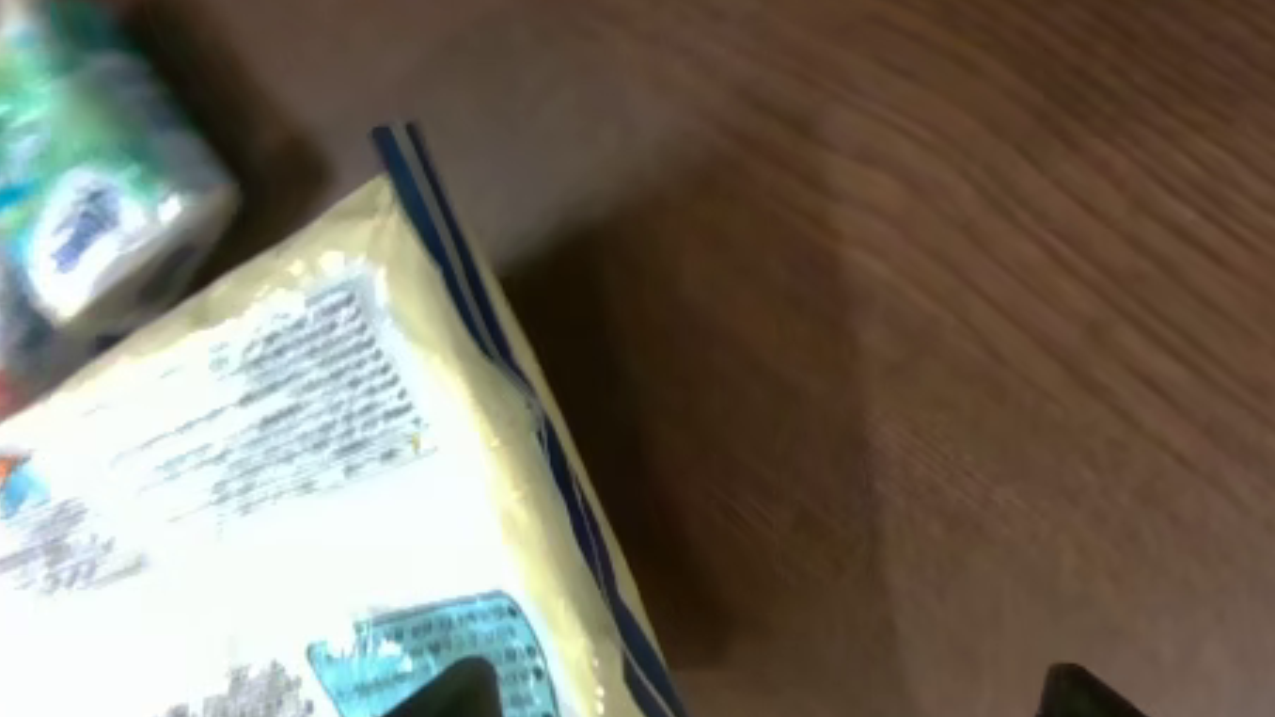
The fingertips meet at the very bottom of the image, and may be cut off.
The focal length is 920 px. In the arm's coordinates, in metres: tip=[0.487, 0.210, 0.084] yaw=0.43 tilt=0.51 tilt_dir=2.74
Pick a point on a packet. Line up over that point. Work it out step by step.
Packet: pixel (91, 179)
Where the gripper would land: (930, 524)
Error right in the image ≈ -0.198 m
Error up in the image ≈ 0.073 m
Image right, in the arm's axes = (cos(yaw), sin(yaw)) = (cos(0.43), sin(0.43)) = (0.909, 0.417)
Image up, in the arm's axes = (-sin(yaw), cos(yaw)) = (-0.417, 0.909)
Move = error right · image right + error up · image up = -0.198 · (0.909, 0.417) + 0.073 · (-0.417, 0.909) = (-0.210, -0.016) m
New position = tip + move = (0.487, 0.210) + (-0.210, -0.016) = (0.277, 0.194) m
Length of the move = √((-0.210)² + (-0.016)²) = 0.211 m
Lined up before moving (within 0.02 m)? 0.211 ≥ 0.02, so no
